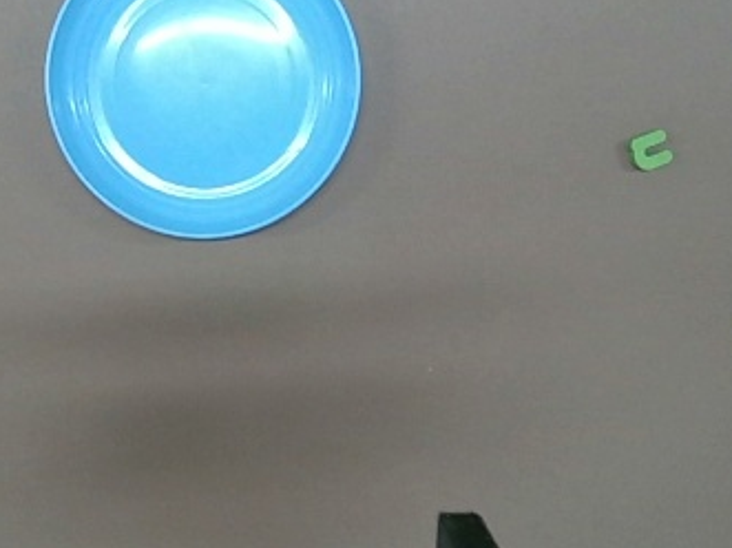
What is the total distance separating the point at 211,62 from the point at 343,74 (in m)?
0.086

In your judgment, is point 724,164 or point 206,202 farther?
point 724,164

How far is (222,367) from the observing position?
22.83 inches

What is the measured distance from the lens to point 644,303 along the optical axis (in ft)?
2.017

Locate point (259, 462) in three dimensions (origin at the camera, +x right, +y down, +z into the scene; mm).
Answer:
(-74, 130, 596)

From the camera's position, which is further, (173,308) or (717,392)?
(717,392)

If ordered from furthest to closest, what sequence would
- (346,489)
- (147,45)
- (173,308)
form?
(346,489), (173,308), (147,45)

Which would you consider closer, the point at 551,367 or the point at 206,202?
the point at 206,202

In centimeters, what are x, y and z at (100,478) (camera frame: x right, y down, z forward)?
(-18.3, 14.1, 58.3)

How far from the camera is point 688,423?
0.636 meters

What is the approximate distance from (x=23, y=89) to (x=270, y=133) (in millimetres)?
164

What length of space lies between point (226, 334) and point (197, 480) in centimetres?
10.5

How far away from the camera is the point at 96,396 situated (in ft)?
1.874

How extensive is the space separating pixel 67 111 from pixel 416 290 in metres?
0.258

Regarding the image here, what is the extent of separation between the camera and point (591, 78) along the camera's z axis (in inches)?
22.80

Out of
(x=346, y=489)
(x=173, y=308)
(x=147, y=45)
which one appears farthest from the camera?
(x=346, y=489)

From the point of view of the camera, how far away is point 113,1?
517 millimetres

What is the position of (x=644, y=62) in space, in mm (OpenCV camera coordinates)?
(180, -139, 582)

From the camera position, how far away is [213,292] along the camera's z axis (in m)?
0.569

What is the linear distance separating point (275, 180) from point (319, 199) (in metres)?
0.035

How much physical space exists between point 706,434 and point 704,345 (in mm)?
63

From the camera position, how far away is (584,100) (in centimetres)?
58.1

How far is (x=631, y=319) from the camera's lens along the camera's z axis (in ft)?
2.019
